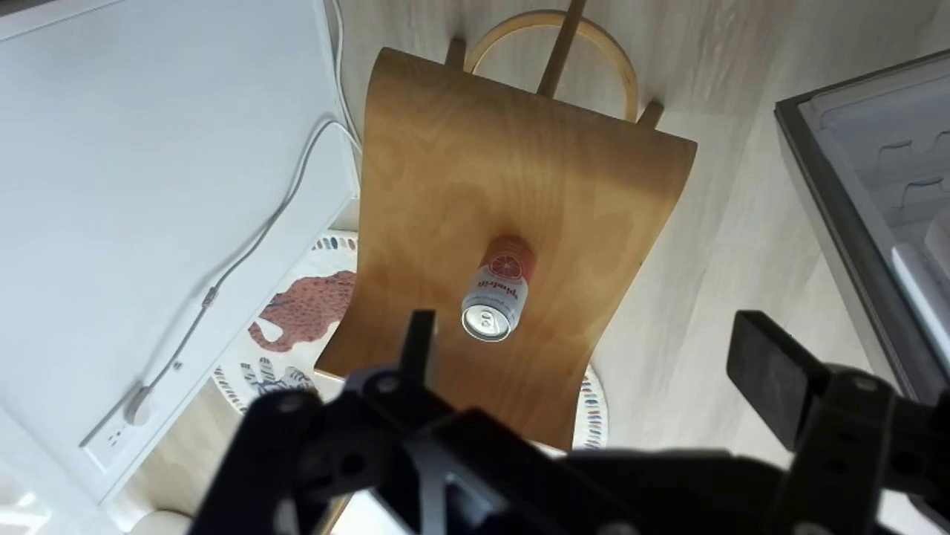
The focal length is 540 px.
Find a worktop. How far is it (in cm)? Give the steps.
Position in the image: (445, 163)
Edges: (360, 206), (624, 293)
Size in pixels = sqrt((624 - 360)^2 + (293 - 206)^2) = 278 px
Actual size: about 34.3 cm
Distance = focal length * actual size / size in pixels = 540 * 34.3 / 278 = 66.6 cm
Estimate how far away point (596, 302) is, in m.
0.693
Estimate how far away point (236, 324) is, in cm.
100.4
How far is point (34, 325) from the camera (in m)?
0.633
